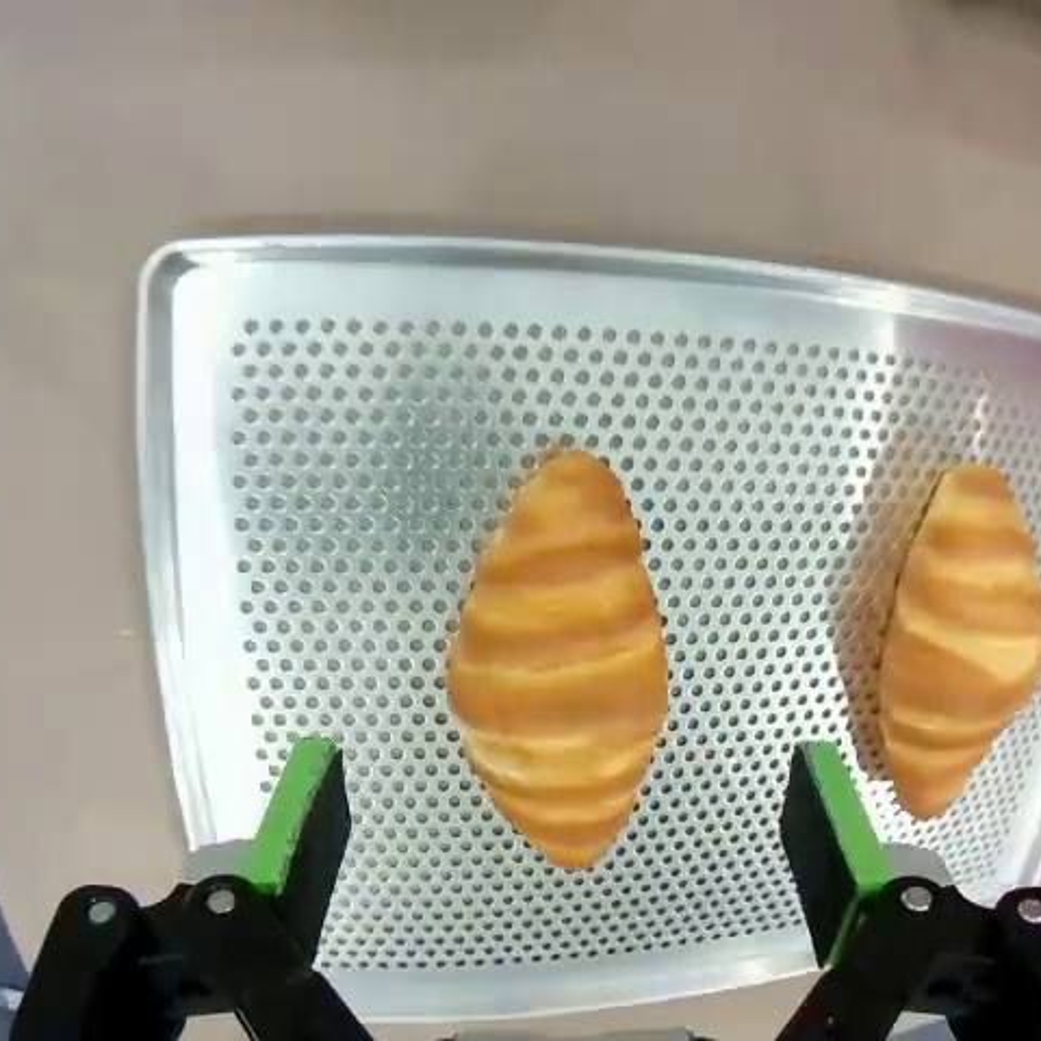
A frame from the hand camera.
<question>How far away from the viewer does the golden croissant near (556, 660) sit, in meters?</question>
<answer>Seen from the camera, the golden croissant near (556, 660) lies at a depth of 0.22 m.</answer>
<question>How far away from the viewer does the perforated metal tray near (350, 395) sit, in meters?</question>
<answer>Seen from the camera, the perforated metal tray near (350, 395) lies at a depth of 0.24 m.</answer>
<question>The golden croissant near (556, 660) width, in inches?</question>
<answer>To grasp the golden croissant near (556, 660), the gripper must open about 3 in.</answer>
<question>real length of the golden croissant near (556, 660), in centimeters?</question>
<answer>Tip to tip, the golden croissant near (556, 660) measures about 11 cm.</answer>
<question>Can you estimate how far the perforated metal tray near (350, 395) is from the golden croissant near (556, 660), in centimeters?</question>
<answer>The distance separating the golden croissant near (556, 660) and the perforated metal tray near (350, 395) is roughly 10 cm.</answer>
